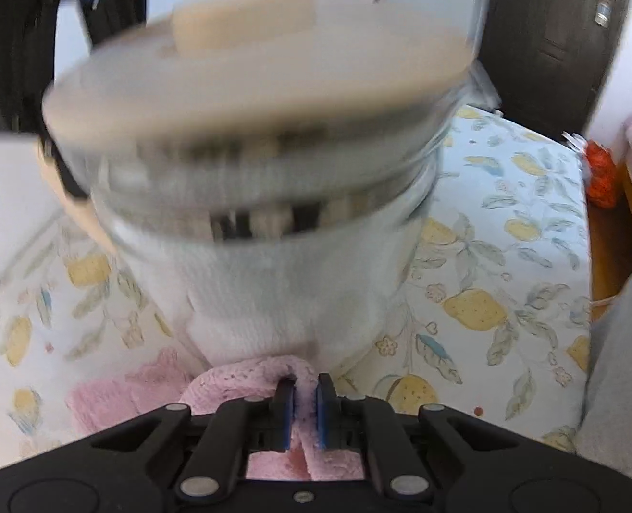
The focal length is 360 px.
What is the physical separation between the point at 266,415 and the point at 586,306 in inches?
10.76

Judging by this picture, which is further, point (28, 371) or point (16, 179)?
point (16, 179)

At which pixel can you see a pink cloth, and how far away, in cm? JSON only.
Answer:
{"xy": [239, 383], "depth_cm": 13.0}

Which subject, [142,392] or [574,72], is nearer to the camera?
[142,392]

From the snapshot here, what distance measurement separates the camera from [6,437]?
16.2cm

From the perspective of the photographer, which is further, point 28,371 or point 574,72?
point 574,72

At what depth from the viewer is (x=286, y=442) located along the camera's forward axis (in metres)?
0.093

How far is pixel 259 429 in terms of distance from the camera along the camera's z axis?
91 millimetres

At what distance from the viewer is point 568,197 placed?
1.039 ft

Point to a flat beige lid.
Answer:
[258, 80]

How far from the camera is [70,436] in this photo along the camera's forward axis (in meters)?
0.166

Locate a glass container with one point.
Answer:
[287, 262]

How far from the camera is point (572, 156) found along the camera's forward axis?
0.367 metres

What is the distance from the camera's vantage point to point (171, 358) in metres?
0.199

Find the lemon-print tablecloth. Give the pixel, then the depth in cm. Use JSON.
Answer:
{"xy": [498, 253], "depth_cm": 26.5}

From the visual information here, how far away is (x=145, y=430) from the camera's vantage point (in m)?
0.076

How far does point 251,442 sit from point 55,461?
53 mm

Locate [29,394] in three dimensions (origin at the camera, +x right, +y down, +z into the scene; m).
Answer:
(-0.203, 0.092, 0.184)

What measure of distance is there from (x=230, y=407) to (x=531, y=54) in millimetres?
1963

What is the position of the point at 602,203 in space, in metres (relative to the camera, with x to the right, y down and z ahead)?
(1.412, -0.301, 1.367)

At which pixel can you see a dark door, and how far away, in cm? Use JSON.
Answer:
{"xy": [546, 37], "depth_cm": 123.9}

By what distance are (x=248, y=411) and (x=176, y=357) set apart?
12.7 cm
